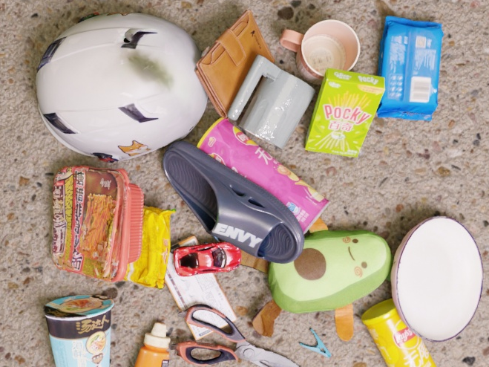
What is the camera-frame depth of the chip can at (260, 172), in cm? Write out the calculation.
Edges: (207, 129), (319, 219)
Physical size across the view ≈ 21.7 cm
Size in the image = √((319 − 207)² + (219 − 129)²) = 144 px
Focal length ≈ 680 px
Distance from the camera = focal length × physical size ÷ size in the image = 680 × 21.7 ÷ 144 = 102.5 cm
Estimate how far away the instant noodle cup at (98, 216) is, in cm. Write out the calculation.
Edges: (98, 167), (98, 279)
Physical size across the view ≈ 16.9 cm
Size in the image = 279 − 167 = 112 px
Distance from the camera = focal length × physical size ÷ size in the image = 680 × 16.9 ÷ 112 = 102.6 cm
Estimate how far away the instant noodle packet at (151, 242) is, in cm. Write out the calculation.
Edges: (157, 208), (144, 285)
Physical size across the view ≈ 12.3 cm
Size in the image = √((157 − 144)² + (285 − 208)²) = 78 px
Distance from the camera = focal length × physical size ÷ size in the image = 680 × 12.3 ÷ 78 = 107.2 cm
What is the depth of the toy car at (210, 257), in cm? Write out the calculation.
Edges: (173, 262), (241, 255)
Physical size across the view ≈ 10.6 cm
Size in the image = √((241 − 173)² + (262 − 255)²) = 68 px
Distance from the camera = focal length × physical size ÷ size in the image = 680 × 10.6 ÷ 68 = 106.0 cm
